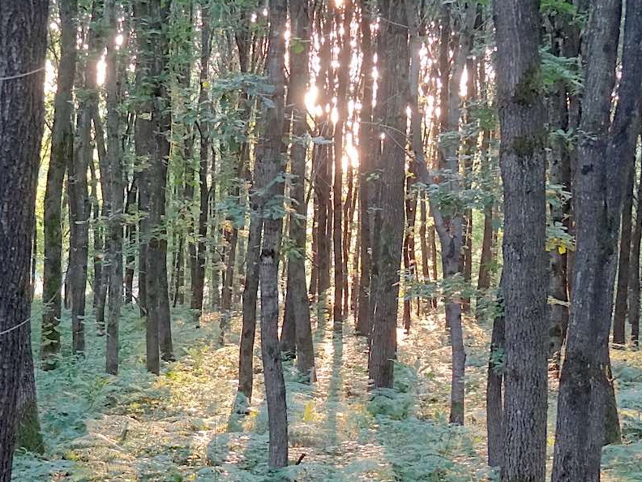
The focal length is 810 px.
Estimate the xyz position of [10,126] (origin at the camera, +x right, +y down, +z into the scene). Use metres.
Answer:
(-1.69, -0.62, 4.49)

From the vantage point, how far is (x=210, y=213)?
2548 cm

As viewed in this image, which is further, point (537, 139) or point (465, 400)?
point (465, 400)

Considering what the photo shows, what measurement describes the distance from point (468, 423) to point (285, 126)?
620cm

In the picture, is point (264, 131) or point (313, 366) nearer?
point (264, 131)

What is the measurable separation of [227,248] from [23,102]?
22764 mm

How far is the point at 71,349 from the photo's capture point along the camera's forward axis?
19.7 metres

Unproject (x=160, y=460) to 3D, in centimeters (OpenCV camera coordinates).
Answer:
(-216, 294, 1075)

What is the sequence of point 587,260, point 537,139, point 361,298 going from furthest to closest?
1. point 361,298
2. point 587,260
3. point 537,139

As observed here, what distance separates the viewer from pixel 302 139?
386 inches

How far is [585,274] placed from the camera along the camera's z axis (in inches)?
329

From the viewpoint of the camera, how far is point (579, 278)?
8.41m

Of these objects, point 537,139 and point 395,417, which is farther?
point 395,417

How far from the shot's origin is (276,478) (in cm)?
958

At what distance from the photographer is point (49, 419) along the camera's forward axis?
12437mm

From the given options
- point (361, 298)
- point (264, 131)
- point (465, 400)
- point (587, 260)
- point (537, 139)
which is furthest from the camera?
point (361, 298)

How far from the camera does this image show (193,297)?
94.4ft

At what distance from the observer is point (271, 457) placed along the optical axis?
1021cm

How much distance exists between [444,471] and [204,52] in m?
16.3

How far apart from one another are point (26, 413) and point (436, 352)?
14.0 m

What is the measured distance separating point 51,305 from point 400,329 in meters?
16.7

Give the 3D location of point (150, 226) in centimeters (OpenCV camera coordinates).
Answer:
(-362, -29, 1731)

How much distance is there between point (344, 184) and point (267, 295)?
2699 centimetres
